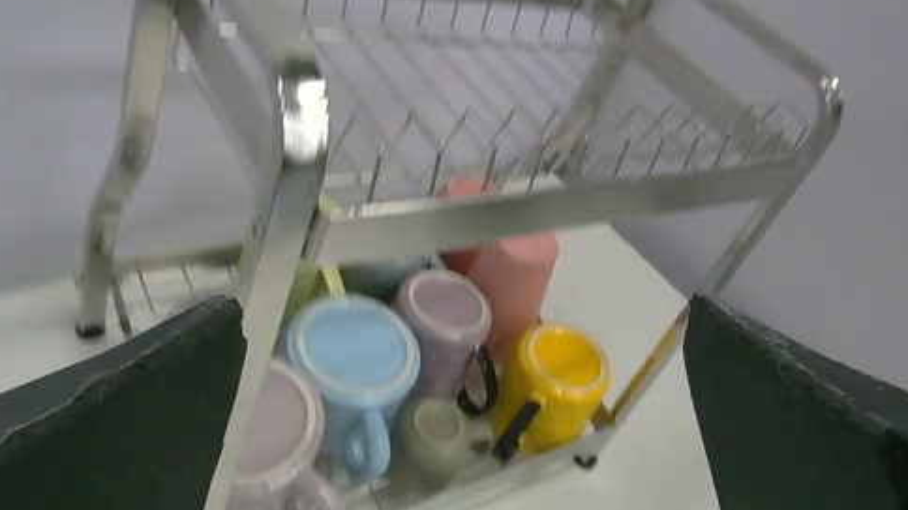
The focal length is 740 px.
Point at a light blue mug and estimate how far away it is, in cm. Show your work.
Location: (355, 349)
Opposite edges: (334, 297), (389, 458)
Apparent span = sqrt((389 - 334)**2 + (458 - 297)**2) = 170 px
Real span ~ 13.0 cm
Depth = focal length * real span / apparent span = 740 * 13.0 / 170 = 56.6 cm
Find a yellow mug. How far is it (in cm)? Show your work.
Location: (554, 379)
Opposite edges: (521, 448), (578, 333)
Apparent span = sqrt((578 - 521)**2 + (448 - 333)**2) = 128 px
Real span ~ 10.9 cm
Depth = focal length * real span / apparent span = 740 * 10.9 / 128 = 63.0 cm
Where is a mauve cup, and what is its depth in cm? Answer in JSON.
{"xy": [274, 486], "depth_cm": 45.5}
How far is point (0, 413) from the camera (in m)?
0.084
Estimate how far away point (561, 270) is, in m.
0.923
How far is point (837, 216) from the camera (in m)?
0.846
